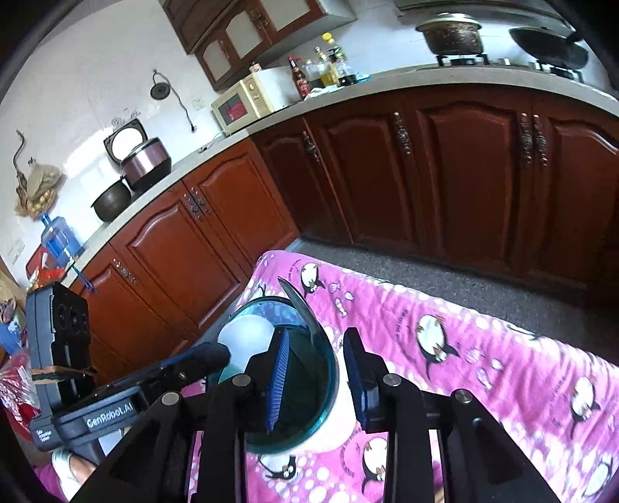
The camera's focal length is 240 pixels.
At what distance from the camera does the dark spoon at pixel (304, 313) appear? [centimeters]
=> 17.9
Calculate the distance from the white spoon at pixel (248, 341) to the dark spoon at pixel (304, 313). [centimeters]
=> 5.5
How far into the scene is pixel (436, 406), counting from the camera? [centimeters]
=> 6.5
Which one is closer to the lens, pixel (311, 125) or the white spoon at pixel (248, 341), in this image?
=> white spoon at pixel (248, 341)
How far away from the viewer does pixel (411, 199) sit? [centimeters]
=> 79.8
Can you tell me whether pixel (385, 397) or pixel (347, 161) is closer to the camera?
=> pixel (385, 397)
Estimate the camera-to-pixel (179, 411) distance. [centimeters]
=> 6.0
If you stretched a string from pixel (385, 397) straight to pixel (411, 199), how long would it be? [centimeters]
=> 86.3
